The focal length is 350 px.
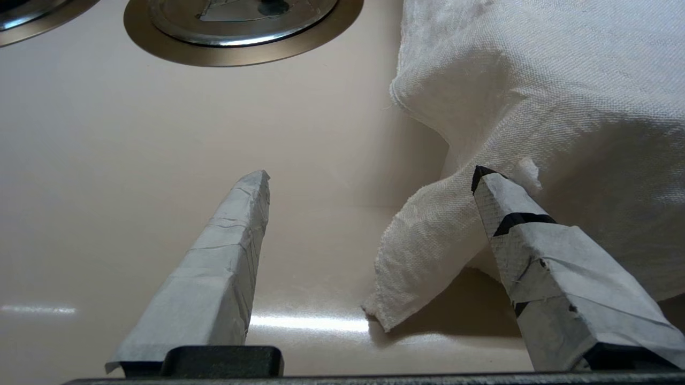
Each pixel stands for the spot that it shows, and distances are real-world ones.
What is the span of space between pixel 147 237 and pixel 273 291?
92 mm

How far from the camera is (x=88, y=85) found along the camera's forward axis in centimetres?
28.8

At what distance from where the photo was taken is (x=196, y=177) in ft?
0.784

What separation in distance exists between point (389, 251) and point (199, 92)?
0.703 feet

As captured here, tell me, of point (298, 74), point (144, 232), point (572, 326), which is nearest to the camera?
point (572, 326)

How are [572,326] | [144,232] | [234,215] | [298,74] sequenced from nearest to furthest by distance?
[572,326], [234,215], [144,232], [298,74]

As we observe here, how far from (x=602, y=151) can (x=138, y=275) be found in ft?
0.774

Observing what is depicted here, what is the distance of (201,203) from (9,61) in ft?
0.851

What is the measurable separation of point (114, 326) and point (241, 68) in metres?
0.214

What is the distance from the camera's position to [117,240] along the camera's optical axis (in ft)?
0.712

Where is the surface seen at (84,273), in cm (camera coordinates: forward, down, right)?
(20.6, 4.8, -15.9)

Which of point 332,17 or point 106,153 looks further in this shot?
point 332,17

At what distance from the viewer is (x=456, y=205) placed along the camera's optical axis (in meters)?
0.132

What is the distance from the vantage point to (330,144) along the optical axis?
0.815 ft

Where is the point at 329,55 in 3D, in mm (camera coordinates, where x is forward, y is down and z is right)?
(295, -122, -12)

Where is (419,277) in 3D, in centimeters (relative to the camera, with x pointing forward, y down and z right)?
(15.5, 3.8, 3.5)

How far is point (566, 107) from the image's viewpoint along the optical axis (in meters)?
0.097

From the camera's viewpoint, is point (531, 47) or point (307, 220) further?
point (307, 220)

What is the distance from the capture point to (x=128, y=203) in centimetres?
23.0

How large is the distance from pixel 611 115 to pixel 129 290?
0.793 ft

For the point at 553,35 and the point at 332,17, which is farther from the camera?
the point at 332,17

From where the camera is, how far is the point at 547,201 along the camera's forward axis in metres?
0.121

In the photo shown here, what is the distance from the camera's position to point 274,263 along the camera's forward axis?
0.207 metres
